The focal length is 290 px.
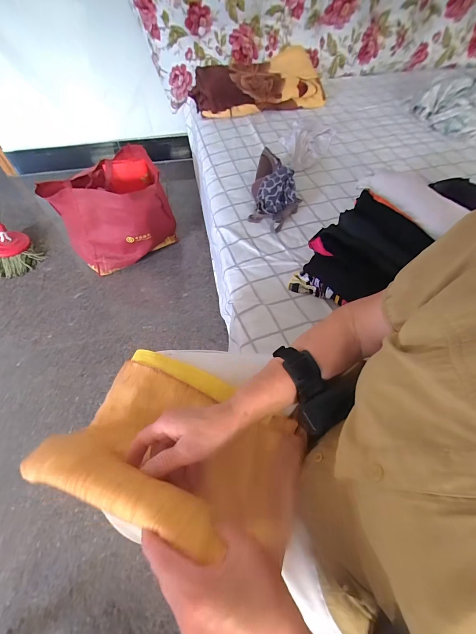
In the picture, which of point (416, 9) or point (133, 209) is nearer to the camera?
point (133, 209)

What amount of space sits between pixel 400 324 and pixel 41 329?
46.36 inches

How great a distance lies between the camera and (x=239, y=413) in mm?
314

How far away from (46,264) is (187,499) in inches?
51.90

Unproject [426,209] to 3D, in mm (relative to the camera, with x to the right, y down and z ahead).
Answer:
(348, -199, 530)

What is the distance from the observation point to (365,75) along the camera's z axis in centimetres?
135.9

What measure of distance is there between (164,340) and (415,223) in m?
0.81

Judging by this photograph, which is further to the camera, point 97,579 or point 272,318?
point 97,579

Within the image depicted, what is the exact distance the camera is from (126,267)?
1198mm

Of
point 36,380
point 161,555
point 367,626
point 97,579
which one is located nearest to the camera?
point 161,555

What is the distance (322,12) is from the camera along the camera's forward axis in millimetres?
1150

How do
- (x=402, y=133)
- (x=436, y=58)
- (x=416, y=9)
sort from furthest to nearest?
1. (x=436, y=58)
2. (x=416, y=9)
3. (x=402, y=133)

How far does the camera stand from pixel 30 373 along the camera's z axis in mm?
955

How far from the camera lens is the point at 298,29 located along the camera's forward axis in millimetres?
1148

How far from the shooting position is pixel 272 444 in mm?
379

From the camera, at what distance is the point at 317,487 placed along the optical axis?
0.32 metres

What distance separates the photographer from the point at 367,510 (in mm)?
210

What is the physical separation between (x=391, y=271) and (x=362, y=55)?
1364mm

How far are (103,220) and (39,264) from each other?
0.45 meters

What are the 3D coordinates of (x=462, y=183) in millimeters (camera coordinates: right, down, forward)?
(599, -357, 765)

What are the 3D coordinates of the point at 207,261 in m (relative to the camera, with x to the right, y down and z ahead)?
(-0.130, -0.238, 1.232)

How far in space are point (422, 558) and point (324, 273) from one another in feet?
1.61

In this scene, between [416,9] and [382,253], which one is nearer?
[382,253]
